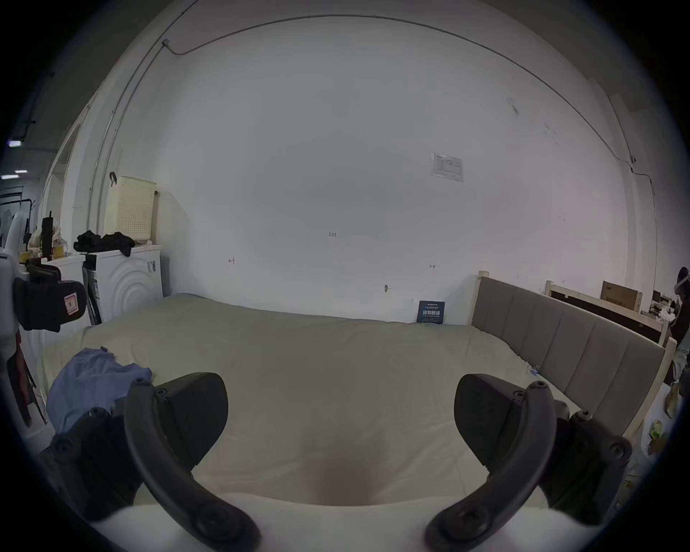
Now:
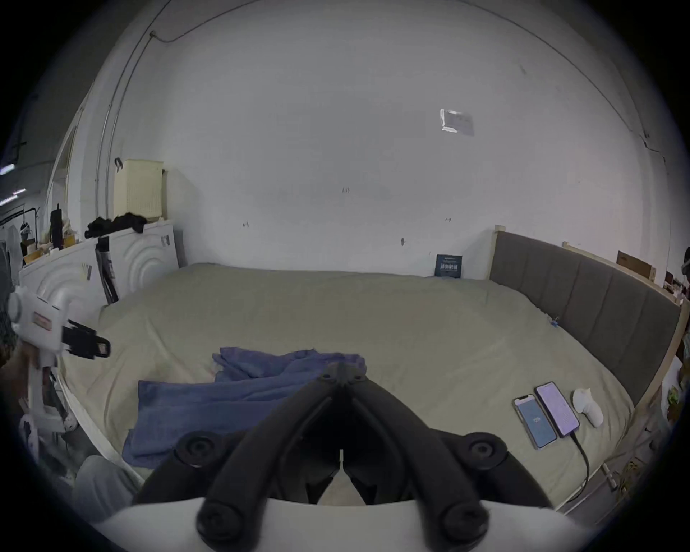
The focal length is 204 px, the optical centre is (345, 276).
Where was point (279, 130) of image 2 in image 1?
[271, 168]
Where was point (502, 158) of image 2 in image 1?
[488, 203]
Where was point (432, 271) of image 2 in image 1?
[414, 317]
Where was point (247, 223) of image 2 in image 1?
[233, 259]
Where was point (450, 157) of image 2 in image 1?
[437, 205]
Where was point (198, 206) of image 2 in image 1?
[186, 235]
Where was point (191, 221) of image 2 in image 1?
[178, 249]
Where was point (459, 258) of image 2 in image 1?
[442, 304]
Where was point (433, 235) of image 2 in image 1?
[417, 282]
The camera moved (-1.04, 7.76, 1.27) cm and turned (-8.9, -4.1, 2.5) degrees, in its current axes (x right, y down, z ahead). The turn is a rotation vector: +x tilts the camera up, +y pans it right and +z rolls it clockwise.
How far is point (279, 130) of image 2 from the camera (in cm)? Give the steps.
In image 1: (271, 168)
Lens distortion: too large to triangulate
Depth by eye ≈ 99.3 cm
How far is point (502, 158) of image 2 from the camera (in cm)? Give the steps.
In image 1: (488, 203)
Lens distortion: too large to triangulate
Depth by eye ≈ 90.9 cm
